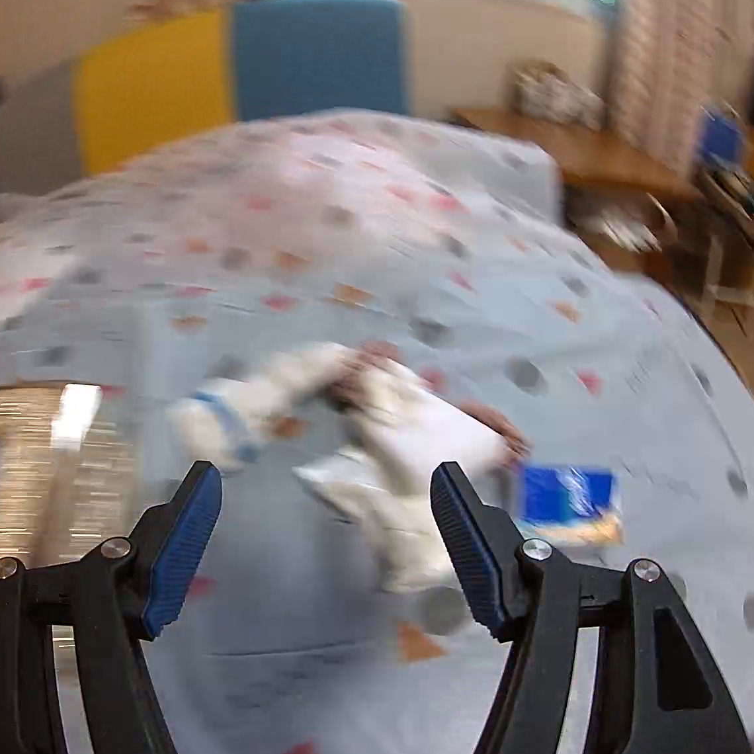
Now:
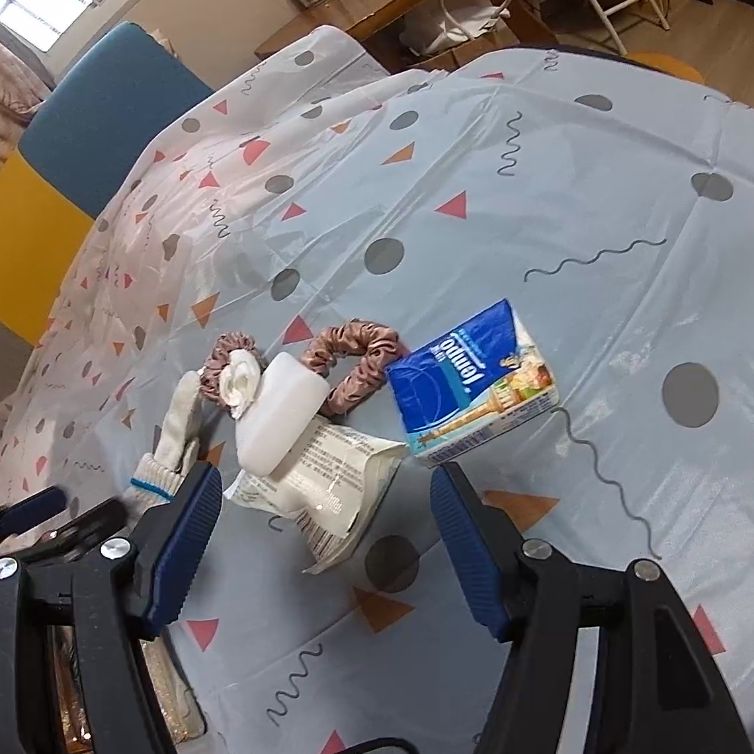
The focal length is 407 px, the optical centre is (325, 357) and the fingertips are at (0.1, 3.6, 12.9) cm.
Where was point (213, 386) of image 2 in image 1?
[349, 374]
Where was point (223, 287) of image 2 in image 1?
[376, 292]
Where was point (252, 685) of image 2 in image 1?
[232, 665]
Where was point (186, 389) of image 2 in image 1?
[329, 358]
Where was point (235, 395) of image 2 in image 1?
[395, 404]
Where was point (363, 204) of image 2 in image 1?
[523, 323]
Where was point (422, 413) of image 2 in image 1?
[539, 512]
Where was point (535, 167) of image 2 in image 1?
[650, 396]
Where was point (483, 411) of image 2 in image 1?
[576, 533]
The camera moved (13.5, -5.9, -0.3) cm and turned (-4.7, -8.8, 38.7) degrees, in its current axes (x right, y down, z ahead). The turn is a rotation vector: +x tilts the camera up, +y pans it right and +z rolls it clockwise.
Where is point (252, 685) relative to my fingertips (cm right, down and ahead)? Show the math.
Same point in image 1: (232, 665)
Lens distortion: too large to triangulate
Estimated depth ~ 19.2 cm
Right of the camera ~ -4.6 cm
Down from the camera ~ 20.8 cm
From the fingertips = (right, down, depth) - fingertips = (-4.6, 20.8, 19.2) - (0.1, 3.6, 12.9) = (-4.7, 17.2, 6.3) cm
Between the fingers? no
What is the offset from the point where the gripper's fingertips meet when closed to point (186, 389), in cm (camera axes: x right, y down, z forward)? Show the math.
Same point in image 1: (329, 358)
Lens distortion: small
Corrected for the turn = (329, 358) rotated by (4.7, 8.8, -38.7) degrees = (376, 303)
Disparity in x = 376 - 186 = 190 px
Pixels from centre = 376 - 325 = 51 px
Depth = (focal length * move right - pixels from centre * move ahead) / disparity = (407 * 13.5 - 51 * (-0.3)) / 190 = (5494.5 - (-15.3)) / 190 = 5509.8 / 190 = 29.0 cm
Right of the camera ~ -10.3 cm
Down from the camera ~ 2.4 cm
From the fingertips = (right, down, depth) - fingertips = (-10.3, 2.4, 29.0) - (0.1, 3.6, 12.9) = (-10.4, -1.2, 16.1) cm
Between the fingers? no
